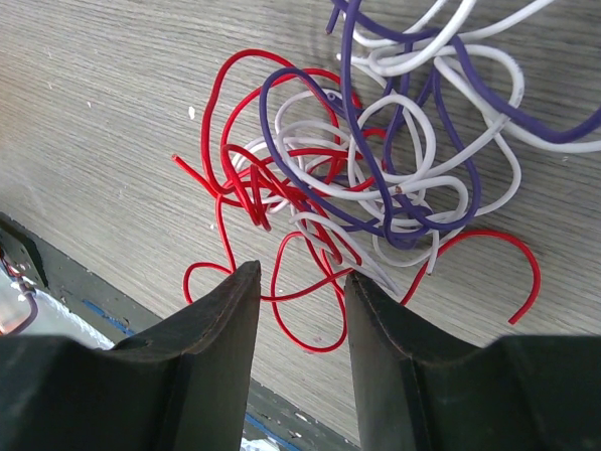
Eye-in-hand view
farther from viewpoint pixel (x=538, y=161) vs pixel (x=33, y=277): Pixel (x=33, y=277)
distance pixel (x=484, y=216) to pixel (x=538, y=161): 2.4 cm
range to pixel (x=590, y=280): 11.5 cm
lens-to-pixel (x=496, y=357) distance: 3.7 cm
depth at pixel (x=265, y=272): 20.5 cm
